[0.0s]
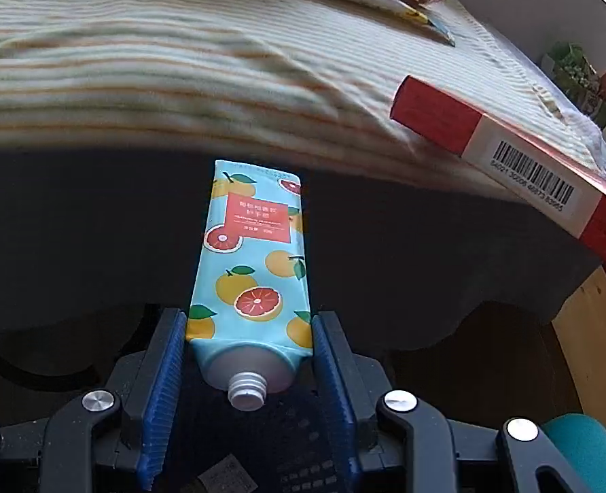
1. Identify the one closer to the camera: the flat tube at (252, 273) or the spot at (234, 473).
the flat tube at (252, 273)
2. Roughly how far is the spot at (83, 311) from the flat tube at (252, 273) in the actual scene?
23.2 centimeters
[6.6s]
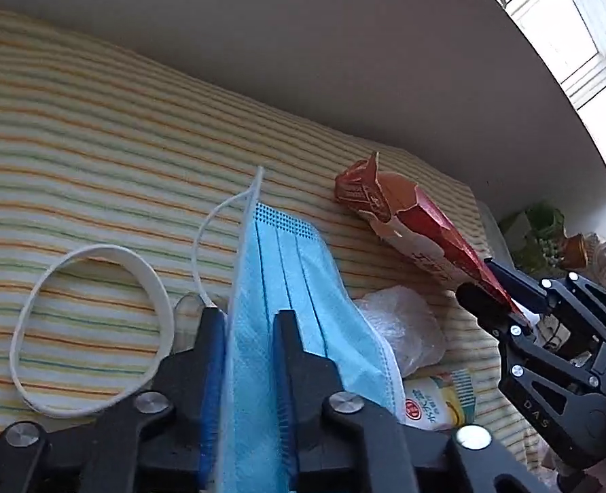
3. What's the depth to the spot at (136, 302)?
16.4 centimeters
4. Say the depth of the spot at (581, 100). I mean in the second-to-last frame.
67.6 centimeters
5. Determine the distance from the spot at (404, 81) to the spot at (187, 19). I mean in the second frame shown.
19.1 centimeters
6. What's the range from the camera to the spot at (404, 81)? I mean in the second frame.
33.6 centimeters
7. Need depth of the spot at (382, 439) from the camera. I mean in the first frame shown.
7.4 centimeters
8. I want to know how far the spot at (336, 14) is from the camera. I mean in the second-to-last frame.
29.1 centimeters
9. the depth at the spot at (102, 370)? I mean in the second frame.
14.2 centimeters
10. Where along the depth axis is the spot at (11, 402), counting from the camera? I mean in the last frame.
11.3 centimeters
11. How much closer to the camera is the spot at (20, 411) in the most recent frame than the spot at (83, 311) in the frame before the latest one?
18.1 centimeters
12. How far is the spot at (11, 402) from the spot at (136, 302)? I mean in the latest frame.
6.8 centimeters
